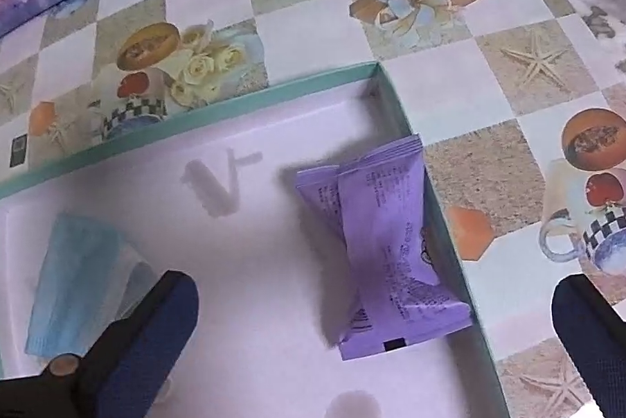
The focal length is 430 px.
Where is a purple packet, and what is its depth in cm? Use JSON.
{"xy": [385, 251], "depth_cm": 17.2}
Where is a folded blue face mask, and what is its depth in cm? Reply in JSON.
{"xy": [84, 285], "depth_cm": 18.5}
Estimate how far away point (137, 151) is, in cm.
22.5
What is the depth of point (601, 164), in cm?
22.9
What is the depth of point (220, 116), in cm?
22.5
